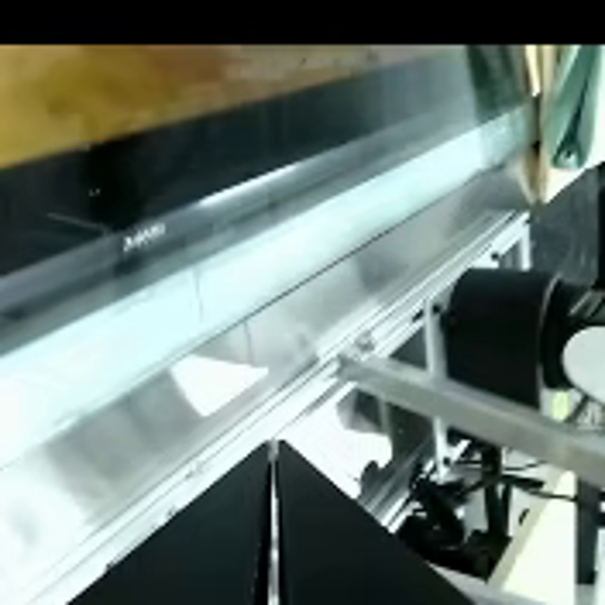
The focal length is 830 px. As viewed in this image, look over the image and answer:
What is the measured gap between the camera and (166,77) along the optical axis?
0.404 metres

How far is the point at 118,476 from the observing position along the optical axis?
0.372 m

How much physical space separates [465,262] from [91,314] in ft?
1.259

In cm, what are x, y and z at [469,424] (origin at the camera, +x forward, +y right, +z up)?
(43.3, 8.7, -6.4)

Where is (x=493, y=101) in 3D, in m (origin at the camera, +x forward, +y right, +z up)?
(0.762, 0.172, 0.181)

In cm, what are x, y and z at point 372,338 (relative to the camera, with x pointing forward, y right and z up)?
(53.4, 4.5, -2.3)

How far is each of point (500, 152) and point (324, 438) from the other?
0.384m

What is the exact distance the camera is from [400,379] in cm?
46.5

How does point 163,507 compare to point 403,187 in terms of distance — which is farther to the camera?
point 403,187

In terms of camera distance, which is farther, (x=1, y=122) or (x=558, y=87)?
(x=558, y=87)

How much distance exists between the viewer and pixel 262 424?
0.444m

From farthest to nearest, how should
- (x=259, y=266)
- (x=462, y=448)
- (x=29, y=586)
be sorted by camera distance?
(x=462, y=448) > (x=259, y=266) > (x=29, y=586)

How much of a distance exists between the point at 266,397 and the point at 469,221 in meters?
0.336

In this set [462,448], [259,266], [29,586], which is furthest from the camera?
[462,448]

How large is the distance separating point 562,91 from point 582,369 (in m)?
0.360

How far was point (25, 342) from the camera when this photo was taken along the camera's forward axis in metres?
0.328

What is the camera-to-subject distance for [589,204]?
1.073 meters

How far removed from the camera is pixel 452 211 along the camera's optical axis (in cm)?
69.4

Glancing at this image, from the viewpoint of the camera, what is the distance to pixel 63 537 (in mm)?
343

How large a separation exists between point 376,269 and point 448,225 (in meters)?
0.137

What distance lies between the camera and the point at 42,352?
1.075 ft

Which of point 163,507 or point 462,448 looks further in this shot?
point 462,448

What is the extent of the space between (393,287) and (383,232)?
0.045 metres
